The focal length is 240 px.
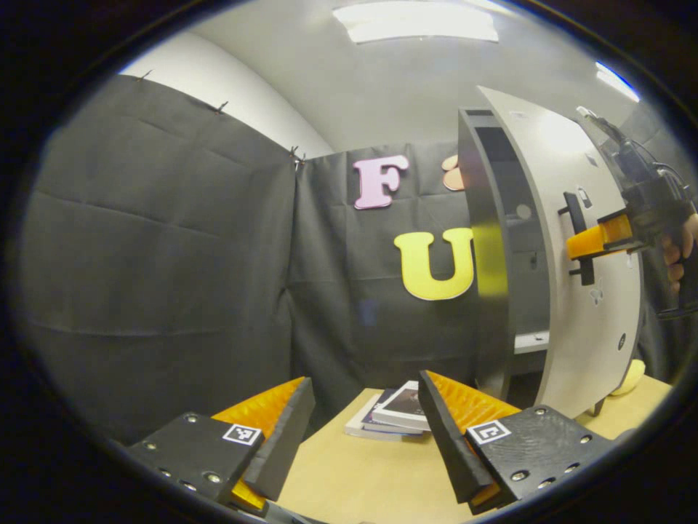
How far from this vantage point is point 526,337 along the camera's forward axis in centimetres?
39.6

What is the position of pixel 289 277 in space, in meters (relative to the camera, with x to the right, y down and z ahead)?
(-0.298, 0.087, 1.121)

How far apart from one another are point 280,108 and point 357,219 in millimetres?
1752

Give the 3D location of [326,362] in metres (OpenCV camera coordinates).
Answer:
(-0.111, 0.542, 1.006)

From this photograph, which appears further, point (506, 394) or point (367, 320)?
point (367, 320)

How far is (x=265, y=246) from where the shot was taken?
3.337 ft

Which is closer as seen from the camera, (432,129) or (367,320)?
(367,320)

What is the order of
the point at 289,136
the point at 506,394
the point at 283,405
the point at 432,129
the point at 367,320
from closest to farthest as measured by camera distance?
1. the point at 283,405
2. the point at 506,394
3. the point at 367,320
4. the point at 289,136
5. the point at 432,129

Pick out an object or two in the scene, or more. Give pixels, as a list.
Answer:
- wooden table (365, 473)

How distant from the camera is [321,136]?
8.409 ft

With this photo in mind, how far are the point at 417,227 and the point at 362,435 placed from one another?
0.952 meters

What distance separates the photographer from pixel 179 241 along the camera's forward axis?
631 mm

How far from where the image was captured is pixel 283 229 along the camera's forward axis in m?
1.159

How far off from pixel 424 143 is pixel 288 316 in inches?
51.01

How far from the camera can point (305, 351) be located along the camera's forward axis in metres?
1.030

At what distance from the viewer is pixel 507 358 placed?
1.118 feet

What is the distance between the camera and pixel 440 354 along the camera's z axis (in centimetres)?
85.7

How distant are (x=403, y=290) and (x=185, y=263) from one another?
33.97 inches
